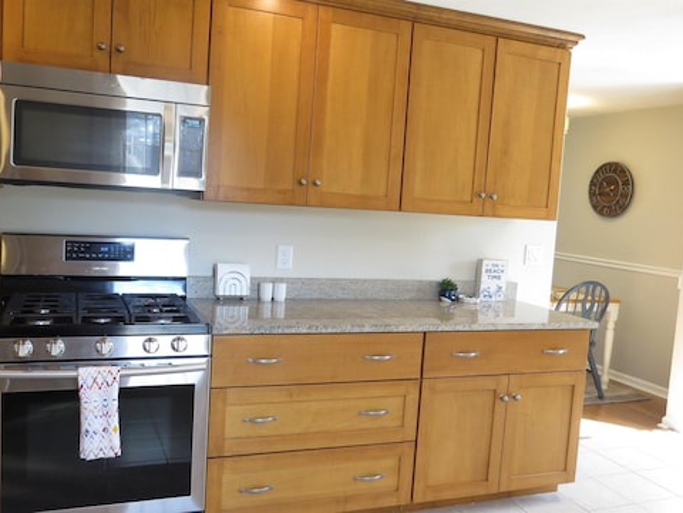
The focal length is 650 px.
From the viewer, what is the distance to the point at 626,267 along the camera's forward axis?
5.48m

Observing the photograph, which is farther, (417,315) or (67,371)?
(417,315)

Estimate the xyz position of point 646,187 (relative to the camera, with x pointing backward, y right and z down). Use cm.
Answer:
(-534, 249, -56)

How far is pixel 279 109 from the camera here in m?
2.68

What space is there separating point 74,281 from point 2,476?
0.82m

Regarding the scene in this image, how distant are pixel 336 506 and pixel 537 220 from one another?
5.55ft

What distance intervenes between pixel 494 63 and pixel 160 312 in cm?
188

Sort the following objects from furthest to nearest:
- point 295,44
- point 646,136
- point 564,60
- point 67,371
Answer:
point 646,136 → point 564,60 → point 295,44 → point 67,371

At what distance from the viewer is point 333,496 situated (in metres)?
2.60

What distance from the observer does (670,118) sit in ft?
16.9

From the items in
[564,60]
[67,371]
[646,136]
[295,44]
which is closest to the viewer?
[67,371]

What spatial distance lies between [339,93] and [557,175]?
120 cm

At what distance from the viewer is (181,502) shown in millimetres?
2368

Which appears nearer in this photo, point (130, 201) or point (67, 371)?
point (67, 371)

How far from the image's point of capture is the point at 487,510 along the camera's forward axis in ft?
9.57

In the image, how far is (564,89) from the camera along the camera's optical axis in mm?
3180

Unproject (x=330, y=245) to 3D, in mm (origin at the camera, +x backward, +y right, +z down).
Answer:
(-3131, -52, -52)

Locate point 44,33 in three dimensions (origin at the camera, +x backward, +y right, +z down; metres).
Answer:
(-2.33, -1.08, -0.81)

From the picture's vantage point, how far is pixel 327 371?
253 centimetres

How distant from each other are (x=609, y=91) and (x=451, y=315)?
8.81ft

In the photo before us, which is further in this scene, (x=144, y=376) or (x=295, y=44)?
(x=295, y=44)

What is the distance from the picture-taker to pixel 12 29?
2.28 meters

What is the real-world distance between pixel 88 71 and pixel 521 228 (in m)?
2.29
